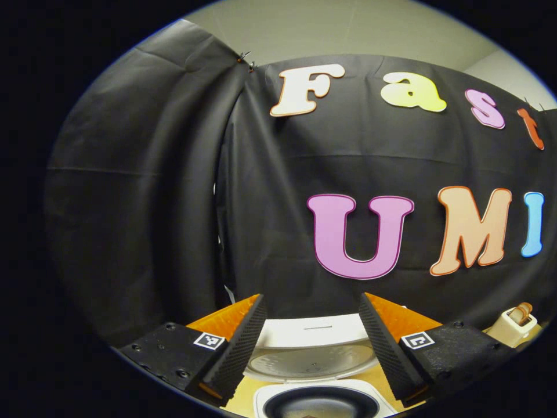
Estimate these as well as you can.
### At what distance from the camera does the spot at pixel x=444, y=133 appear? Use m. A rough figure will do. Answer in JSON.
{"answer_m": 0.33}

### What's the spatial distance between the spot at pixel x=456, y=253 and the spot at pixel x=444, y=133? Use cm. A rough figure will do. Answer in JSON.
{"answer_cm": 41}

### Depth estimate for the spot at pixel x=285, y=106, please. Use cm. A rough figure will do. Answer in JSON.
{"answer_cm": 60}

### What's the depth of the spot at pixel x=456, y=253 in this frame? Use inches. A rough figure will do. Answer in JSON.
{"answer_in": 13}

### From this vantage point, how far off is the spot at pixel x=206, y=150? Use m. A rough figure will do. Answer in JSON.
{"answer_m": 0.53}

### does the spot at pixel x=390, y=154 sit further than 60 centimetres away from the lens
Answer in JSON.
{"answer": false}

